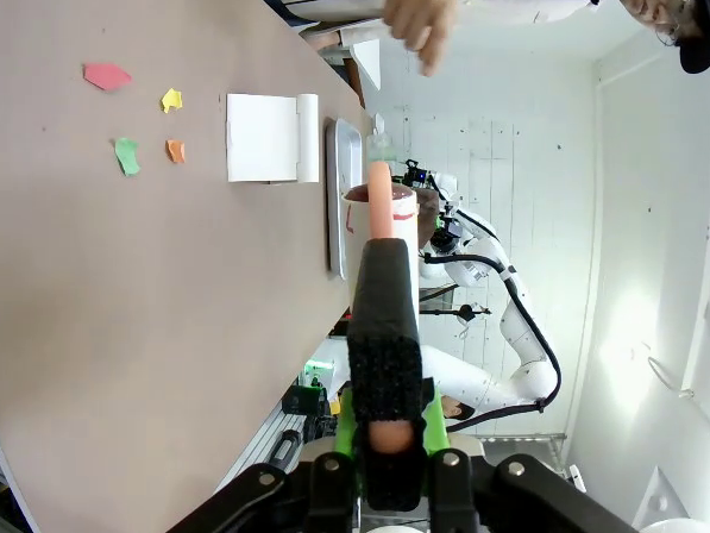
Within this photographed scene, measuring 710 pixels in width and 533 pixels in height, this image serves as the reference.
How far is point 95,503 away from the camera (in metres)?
0.24

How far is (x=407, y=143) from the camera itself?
3899 mm

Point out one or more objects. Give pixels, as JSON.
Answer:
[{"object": "white lint roller", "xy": [408, 237]}]

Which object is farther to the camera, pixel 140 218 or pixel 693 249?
pixel 693 249

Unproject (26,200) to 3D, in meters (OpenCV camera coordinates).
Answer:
(-0.197, -0.041, 0.204)

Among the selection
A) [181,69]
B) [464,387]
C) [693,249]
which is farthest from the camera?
[693,249]

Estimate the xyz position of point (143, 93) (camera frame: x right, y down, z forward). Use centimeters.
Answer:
(-17.4, -14.3, 30.7)

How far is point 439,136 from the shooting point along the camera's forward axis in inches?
151.11

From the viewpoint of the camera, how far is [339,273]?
0.93 m

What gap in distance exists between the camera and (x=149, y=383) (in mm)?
331

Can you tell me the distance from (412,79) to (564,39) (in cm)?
146.9

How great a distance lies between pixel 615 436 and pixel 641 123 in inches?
98.87

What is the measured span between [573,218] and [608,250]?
45.9 centimetres

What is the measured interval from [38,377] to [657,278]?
3.31 meters

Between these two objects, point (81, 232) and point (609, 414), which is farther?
point (609, 414)

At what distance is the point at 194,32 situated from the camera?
1.207 ft

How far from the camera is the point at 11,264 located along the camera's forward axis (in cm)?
19.5

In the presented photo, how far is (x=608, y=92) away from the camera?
3320mm
